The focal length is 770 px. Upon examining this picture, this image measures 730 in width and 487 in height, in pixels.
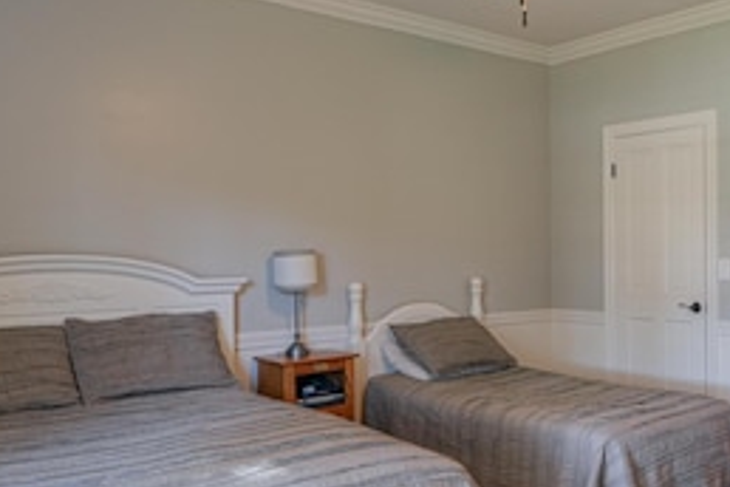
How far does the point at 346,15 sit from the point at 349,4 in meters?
0.07

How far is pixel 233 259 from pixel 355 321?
768 mm

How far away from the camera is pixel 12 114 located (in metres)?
3.81

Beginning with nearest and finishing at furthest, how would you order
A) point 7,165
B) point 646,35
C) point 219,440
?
point 219,440 → point 7,165 → point 646,35

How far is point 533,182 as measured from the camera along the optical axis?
5342 millimetres

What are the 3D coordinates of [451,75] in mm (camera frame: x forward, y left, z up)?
(4966, -589, 1081)

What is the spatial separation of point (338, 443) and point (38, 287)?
70.9 inches

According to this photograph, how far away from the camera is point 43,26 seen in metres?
3.87

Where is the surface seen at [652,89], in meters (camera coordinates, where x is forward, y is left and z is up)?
(4.67, -1.84, 0.99)

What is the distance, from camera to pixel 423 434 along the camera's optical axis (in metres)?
3.88

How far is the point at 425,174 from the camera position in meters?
4.87

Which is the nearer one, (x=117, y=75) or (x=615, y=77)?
(x=117, y=75)

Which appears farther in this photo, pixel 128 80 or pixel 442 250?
pixel 442 250

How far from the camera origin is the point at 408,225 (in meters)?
4.80

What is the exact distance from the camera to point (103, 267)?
3911 mm

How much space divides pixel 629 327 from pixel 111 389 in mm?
3079

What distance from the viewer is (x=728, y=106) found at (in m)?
4.21

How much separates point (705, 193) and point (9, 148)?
3.60 metres

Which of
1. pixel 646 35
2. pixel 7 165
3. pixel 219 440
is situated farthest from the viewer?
pixel 646 35

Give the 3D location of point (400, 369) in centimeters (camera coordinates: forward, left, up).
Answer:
(448, -24, -72)

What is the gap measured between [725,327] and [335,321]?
229 centimetres

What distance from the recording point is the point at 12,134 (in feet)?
12.5

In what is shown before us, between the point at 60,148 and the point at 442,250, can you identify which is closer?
the point at 60,148
